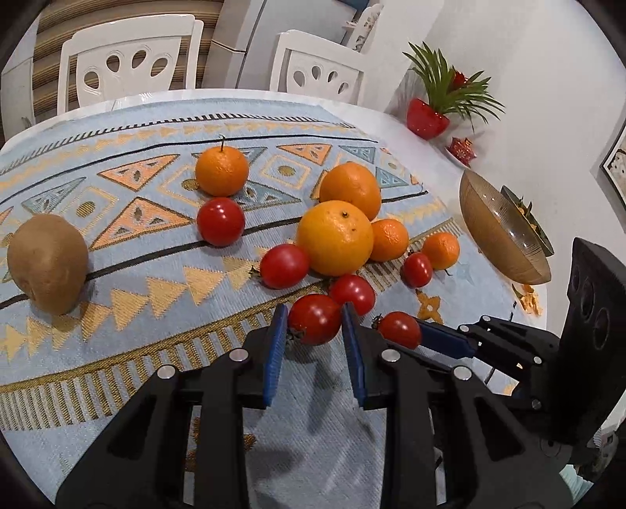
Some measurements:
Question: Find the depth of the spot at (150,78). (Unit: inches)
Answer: 14.1 in.

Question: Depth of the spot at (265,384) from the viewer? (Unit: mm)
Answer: 69 mm.

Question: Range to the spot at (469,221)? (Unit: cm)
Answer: 32.8 cm.

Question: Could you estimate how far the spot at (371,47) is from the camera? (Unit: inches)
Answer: 26.0 in.

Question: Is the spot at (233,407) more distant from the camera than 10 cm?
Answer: No.

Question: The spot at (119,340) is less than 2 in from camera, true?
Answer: No.

